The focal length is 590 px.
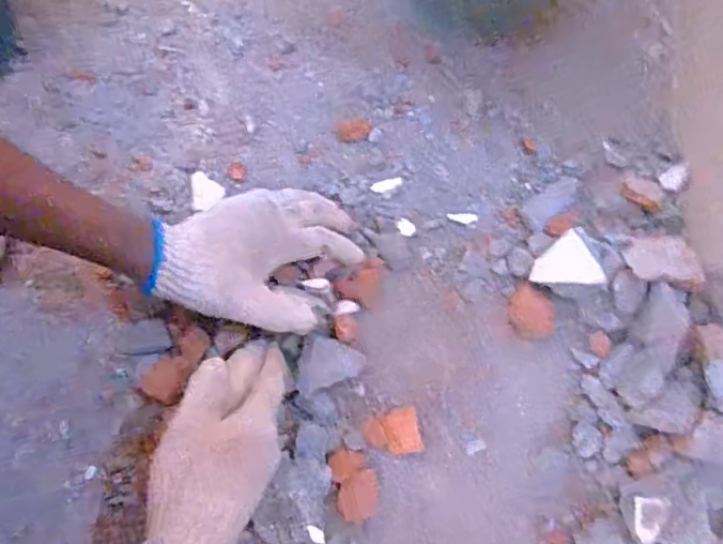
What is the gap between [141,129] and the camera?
600mm

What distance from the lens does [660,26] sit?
2.171 ft

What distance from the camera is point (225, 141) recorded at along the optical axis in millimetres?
601

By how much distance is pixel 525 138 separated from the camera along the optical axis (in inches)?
24.71

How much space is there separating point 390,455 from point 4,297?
0.379 meters

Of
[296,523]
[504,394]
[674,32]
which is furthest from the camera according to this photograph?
[674,32]

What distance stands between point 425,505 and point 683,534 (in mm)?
215

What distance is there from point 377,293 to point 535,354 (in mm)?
163

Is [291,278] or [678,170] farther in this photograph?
[678,170]

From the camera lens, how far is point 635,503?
0.486 m

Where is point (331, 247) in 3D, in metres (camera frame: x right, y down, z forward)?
(-0.027, -0.021, 0.516)

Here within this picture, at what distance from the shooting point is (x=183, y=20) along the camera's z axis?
2.052ft

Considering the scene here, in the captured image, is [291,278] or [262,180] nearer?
[291,278]

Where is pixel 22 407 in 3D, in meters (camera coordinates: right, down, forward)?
(-0.303, 0.121, 0.531)

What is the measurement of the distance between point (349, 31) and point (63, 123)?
0.307m

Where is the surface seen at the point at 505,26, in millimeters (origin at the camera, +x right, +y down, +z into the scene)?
(158, -269, 651)

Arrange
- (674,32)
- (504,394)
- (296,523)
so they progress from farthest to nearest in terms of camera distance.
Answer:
(674,32)
(504,394)
(296,523)

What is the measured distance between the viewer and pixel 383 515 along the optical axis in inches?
21.07

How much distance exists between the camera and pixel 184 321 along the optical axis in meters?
0.535

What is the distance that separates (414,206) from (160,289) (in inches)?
10.20

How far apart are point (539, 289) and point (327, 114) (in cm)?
27.8

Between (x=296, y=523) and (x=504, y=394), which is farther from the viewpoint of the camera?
(x=504, y=394)

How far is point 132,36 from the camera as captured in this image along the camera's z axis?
61.7 centimetres
